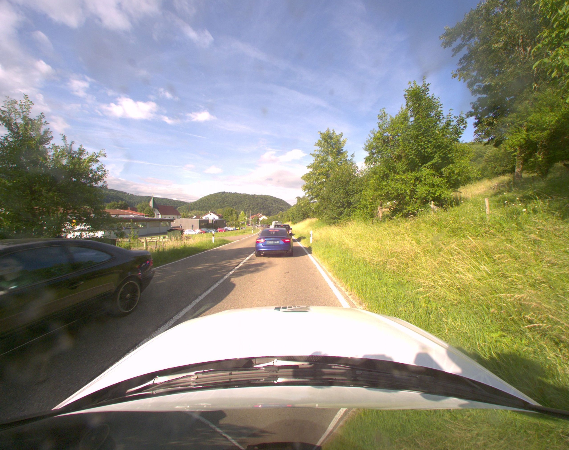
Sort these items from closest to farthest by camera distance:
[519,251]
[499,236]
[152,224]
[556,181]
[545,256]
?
[545,256] < [519,251] < [499,236] < [556,181] < [152,224]

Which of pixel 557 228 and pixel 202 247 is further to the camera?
pixel 202 247

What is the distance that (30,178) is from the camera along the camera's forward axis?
636cm

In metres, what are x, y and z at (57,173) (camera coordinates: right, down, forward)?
(-6.55, -1.47, 6.42)

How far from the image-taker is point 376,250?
28.3 ft

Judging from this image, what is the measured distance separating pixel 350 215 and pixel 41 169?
22.5m

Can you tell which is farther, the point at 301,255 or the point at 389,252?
the point at 301,255

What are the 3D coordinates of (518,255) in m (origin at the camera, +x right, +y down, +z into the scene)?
(4.47, 0.58, 4.04)

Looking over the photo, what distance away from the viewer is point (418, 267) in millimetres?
4977

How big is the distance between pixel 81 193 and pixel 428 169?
50.0 ft

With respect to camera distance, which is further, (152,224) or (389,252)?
(152,224)

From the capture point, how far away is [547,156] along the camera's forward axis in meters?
13.1

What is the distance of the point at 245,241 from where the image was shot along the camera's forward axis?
2032 cm

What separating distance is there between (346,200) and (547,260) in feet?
60.9

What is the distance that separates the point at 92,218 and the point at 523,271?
39.7ft

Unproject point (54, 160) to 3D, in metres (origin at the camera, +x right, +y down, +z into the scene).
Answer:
(-7.03, -1.94, 6.79)

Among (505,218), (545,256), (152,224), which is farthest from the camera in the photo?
(152,224)

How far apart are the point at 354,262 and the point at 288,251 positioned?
3319mm

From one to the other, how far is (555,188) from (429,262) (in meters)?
8.60

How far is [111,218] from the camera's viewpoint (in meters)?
7.88

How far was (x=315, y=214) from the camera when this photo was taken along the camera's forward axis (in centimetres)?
3529

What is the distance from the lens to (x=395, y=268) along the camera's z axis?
597cm

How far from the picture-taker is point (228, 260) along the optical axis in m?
9.61
